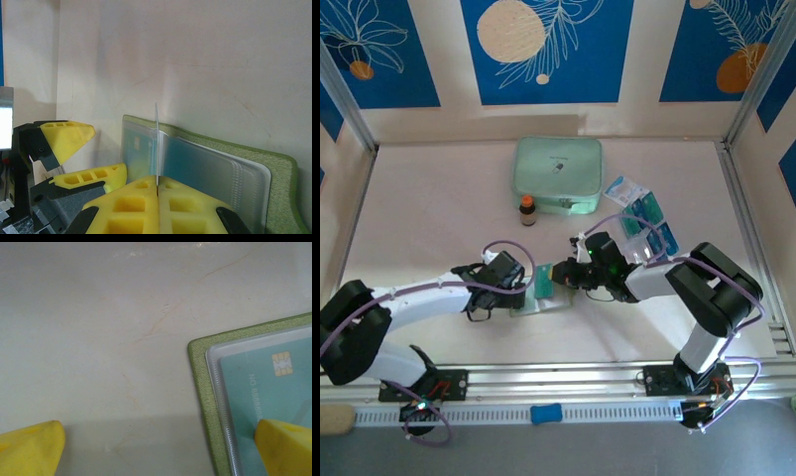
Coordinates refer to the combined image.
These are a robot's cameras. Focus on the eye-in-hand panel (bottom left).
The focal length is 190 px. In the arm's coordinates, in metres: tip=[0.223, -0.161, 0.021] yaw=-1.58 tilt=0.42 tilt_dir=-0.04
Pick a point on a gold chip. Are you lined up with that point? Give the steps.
Gold chip: pixel (282, 364)
Going straight down, the gripper lands at: (159, 423)
Gap right in the image ≈ 0.062 m
Gap up in the image ≈ 0.032 m
Image right, in the arm's axes = (cos(yaw), sin(yaw)) = (cos(-1.58), sin(-1.58)) = (-0.009, -1.000)
Image up, in the arm's axes = (-sin(yaw), cos(yaw)) = (1.000, -0.009)
Move = gap right · image right + gap up · image up = 0.062 · (-0.009, -1.000) + 0.032 · (1.000, -0.009) = (0.031, -0.062) m
Target = tip + move = (0.223, -0.161) + (0.031, -0.062) = (0.254, -0.223) m
Length of the move = √(0.031² + (-0.062)²) = 0.069 m
Lined up (within 0.02 m)? 0.069 ≥ 0.02, so no
